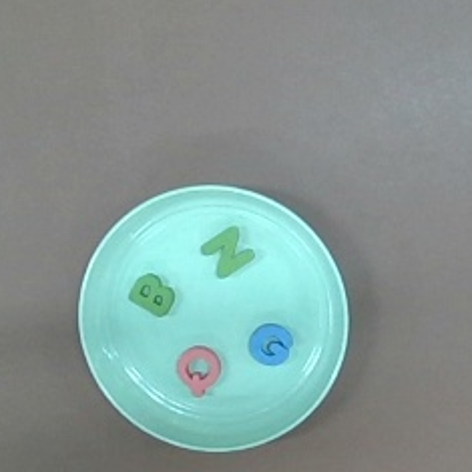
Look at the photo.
Find the true width of the mint green plate at (211, 292). Report lengths in cm. My estimate is 20 centimeters.
At what distance from the camera does the mint green plate at (211, 292) appear? Report lengths in cm. 59 centimeters from the camera.
